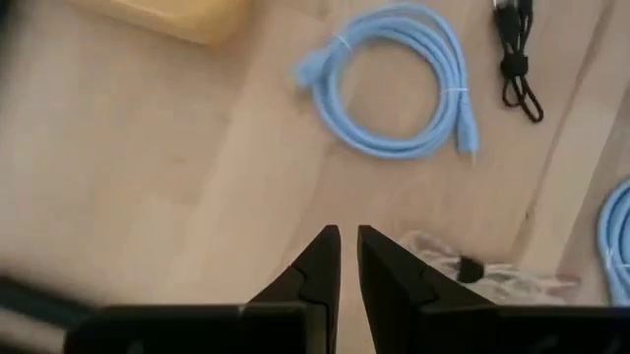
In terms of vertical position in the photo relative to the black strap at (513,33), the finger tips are further down.
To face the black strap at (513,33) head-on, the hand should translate 160 millimetres to the right and 82 millimetres up.
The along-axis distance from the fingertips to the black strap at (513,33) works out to 206 millimetres.
